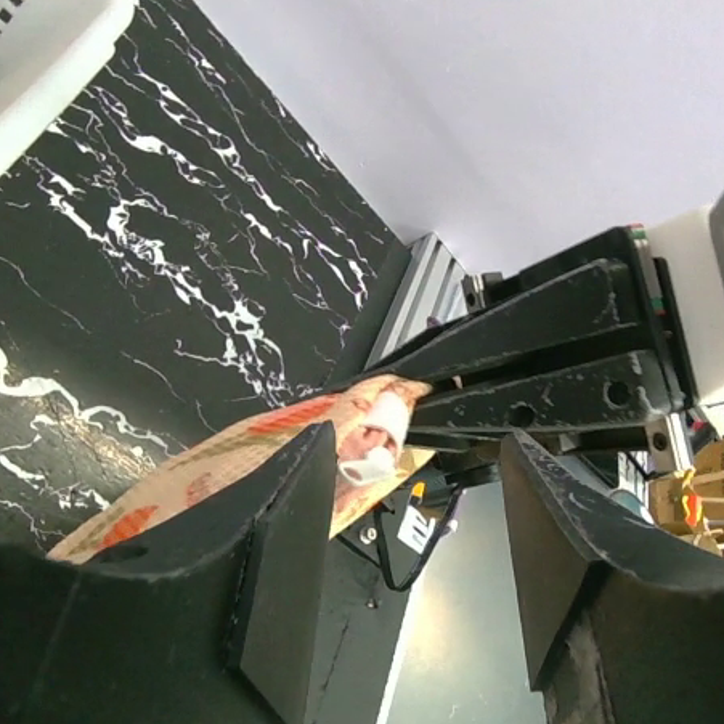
Straight-line range from the fingertips to the white basket located at x=44, y=26: 41 centimeters.
